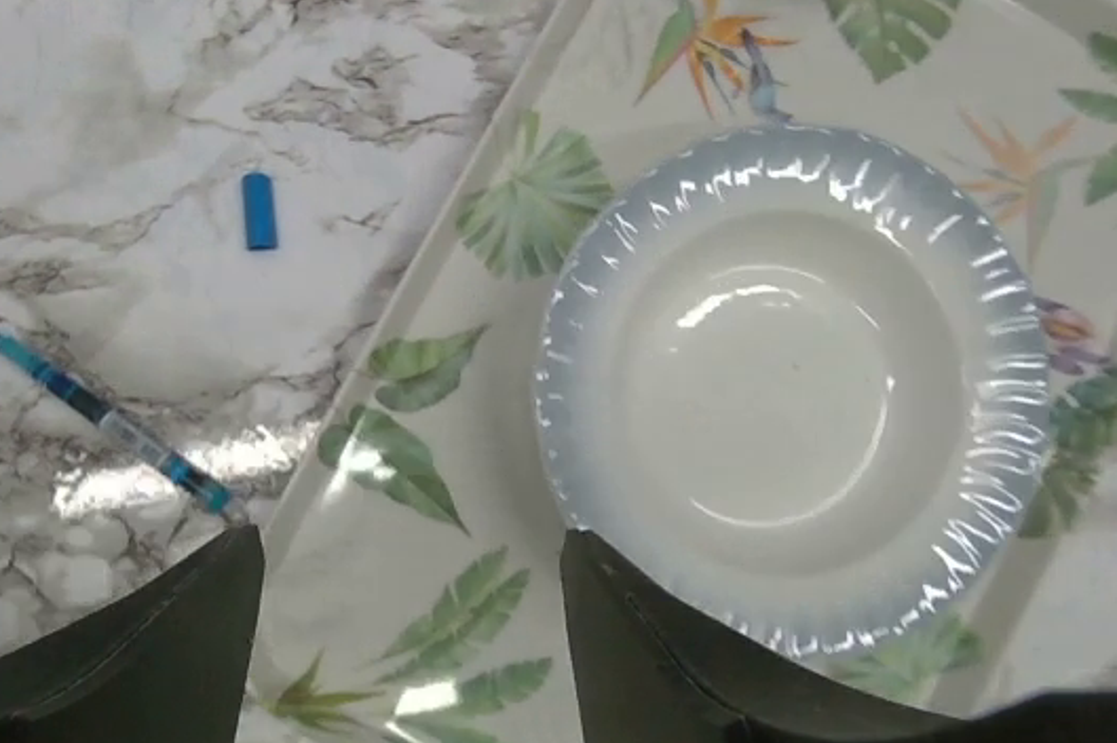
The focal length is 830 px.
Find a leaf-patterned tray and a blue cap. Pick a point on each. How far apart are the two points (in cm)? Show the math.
Leaf-patterned tray: pixel (400, 562), depth ≈ 34.8 cm
Blue cap: pixel (256, 212), depth ≈ 34.2 cm
Offset in the image plane ≈ 15.7 cm
Depth offset = 34.8 − 34.2 = 0.6 cm
Straight-line distance = √(offset in the image plane² + depth offset²) = √(15.7² + 0.6²) = 15.7 cm
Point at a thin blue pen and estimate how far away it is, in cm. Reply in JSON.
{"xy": [110, 425], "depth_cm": 33.5}
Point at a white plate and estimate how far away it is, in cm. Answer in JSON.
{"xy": [794, 380], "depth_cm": 34.9}
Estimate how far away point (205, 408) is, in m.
0.346
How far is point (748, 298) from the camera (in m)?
0.346
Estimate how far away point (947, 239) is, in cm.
32.6
